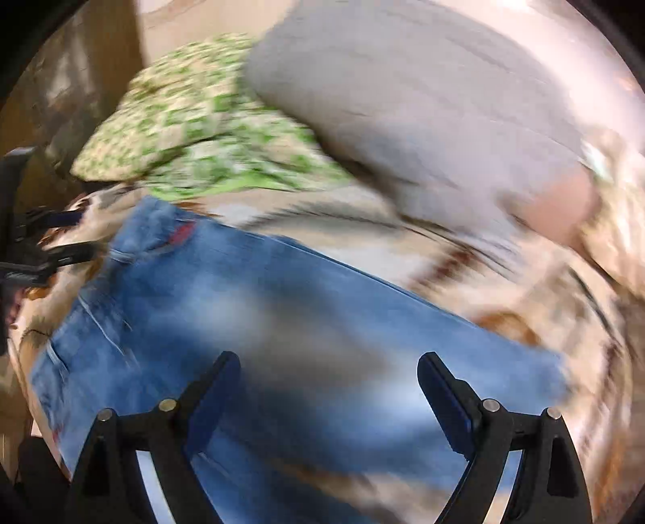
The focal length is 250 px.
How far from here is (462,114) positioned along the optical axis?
0.648 ft

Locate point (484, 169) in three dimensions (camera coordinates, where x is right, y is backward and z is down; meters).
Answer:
(0.170, -0.207, -0.123)

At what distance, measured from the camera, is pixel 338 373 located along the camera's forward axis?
197mm

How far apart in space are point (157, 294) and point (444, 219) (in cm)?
32.8

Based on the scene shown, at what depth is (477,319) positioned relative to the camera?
0.221 m

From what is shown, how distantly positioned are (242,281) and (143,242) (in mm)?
144

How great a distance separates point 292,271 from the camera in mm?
236

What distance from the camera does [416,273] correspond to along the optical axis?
24.9 cm

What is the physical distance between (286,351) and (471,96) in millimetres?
343

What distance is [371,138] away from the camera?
254mm

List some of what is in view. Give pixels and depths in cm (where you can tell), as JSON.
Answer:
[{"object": "dark wooden panel", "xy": [61, 81]}, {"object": "pants", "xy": [282, 323], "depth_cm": 21.6}]

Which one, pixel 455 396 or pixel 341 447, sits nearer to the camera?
pixel 455 396

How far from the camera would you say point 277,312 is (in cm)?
22.1

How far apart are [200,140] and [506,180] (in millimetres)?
426

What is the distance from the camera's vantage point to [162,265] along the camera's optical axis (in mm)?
232

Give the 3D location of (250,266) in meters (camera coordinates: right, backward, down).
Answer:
(-0.076, -0.239, -0.017)

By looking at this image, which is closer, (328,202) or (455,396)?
(455,396)

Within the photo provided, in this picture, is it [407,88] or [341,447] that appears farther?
[407,88]
